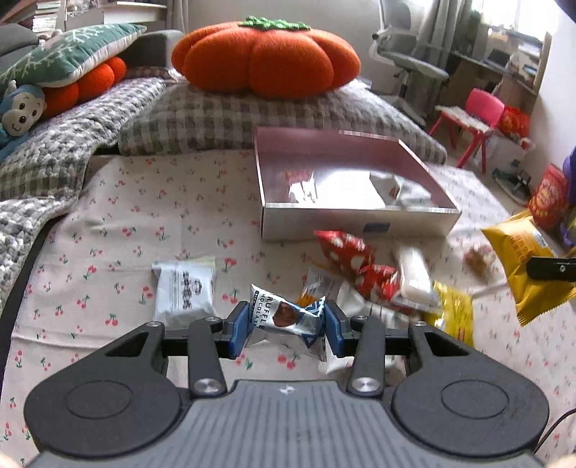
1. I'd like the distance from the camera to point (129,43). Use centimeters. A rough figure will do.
48 cm
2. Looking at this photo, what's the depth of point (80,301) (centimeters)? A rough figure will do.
20 cm
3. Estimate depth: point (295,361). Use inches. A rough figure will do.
8 in
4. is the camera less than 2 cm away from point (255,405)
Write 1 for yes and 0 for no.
0
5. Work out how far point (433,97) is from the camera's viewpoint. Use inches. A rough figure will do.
69 in
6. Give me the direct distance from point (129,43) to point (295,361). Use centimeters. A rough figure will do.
82 cm
